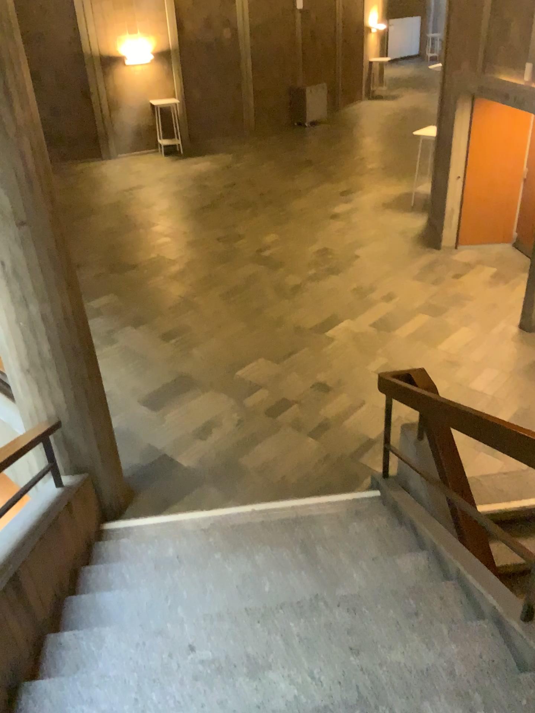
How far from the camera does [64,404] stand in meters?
3.62

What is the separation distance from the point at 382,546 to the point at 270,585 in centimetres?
72

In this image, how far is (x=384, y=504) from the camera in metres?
3.98

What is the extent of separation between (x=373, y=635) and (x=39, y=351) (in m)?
2.33

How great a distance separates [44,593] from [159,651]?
2.16ft

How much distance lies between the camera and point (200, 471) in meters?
4.72

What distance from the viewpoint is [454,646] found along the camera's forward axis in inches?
93.0

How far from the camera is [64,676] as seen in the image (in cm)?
239

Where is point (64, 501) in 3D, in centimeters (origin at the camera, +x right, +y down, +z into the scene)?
(-112, 85, 329)

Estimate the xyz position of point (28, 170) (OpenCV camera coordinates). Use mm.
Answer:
(-1196, -897, 2975)

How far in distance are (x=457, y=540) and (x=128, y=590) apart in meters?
1.76

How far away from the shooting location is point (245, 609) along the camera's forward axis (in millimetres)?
2795

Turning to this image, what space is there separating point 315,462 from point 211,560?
1503 millimetres

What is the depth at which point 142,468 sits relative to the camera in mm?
4777

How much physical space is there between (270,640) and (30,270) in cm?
220

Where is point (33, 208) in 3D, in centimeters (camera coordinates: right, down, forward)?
(-120, -72, 305)

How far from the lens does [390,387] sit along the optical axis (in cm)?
362

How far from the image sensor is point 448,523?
3.38 metres
